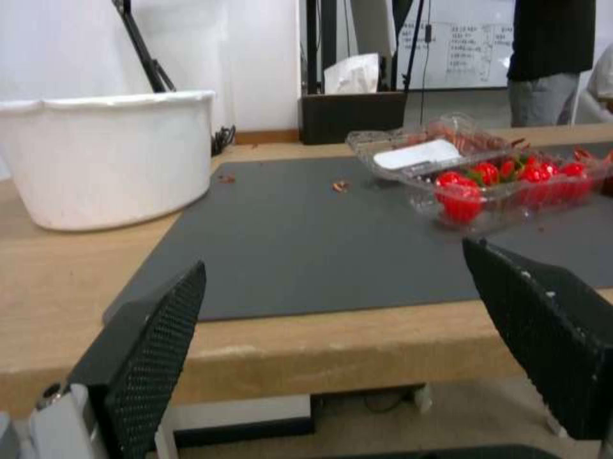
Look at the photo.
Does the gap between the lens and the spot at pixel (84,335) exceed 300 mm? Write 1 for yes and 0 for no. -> 0
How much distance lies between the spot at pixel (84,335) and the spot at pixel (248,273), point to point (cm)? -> About 9.8 cm
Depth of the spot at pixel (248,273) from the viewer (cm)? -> About 21.8 cm
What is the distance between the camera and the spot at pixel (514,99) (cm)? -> About 154.8 cm
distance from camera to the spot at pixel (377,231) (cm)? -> About 27.0 cm
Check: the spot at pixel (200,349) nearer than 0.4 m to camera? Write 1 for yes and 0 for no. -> 1
